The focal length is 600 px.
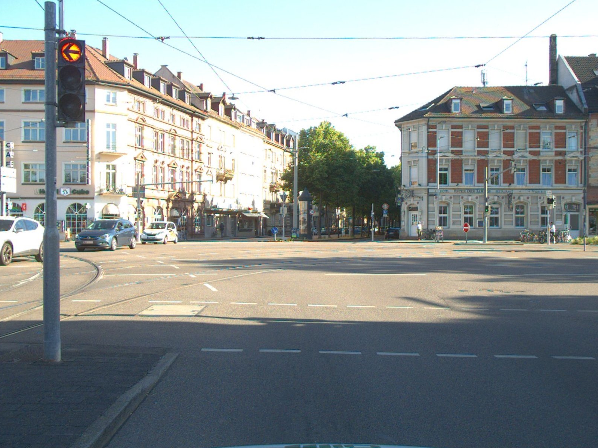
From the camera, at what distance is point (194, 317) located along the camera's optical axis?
29.5 ft

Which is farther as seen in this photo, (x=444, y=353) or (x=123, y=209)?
(x=123, y=209)

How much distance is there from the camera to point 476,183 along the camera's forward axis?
190 feet

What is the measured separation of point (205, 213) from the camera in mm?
76554

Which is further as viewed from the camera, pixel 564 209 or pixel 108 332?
pixel 564 209

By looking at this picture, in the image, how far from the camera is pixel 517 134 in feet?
191

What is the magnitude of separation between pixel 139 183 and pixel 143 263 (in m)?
39.2

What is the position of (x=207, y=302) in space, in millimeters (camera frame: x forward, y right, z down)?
(10744, -1627, 1326)

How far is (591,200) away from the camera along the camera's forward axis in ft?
191

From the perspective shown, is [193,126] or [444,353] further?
[193,126]

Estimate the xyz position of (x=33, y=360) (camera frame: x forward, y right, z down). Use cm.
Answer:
(621, -273, 134)

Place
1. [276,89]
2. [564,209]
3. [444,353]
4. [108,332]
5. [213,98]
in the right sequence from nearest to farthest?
[444,353], [108,332], [276,89], [564,209], [213,98]

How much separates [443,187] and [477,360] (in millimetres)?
52454

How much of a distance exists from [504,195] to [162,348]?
182 ft

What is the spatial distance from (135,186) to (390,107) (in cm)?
4256

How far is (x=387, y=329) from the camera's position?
853cm

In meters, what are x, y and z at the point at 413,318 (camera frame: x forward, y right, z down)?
(9.53, 1.80, 1.42)

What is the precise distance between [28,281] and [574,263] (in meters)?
17.6

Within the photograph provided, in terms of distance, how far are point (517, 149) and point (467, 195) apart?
6457mm

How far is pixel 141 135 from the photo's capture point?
62118 millimetres

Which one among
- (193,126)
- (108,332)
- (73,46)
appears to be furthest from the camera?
(193,126)

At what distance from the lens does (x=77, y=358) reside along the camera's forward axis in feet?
20.8

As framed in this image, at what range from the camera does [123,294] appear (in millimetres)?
11616
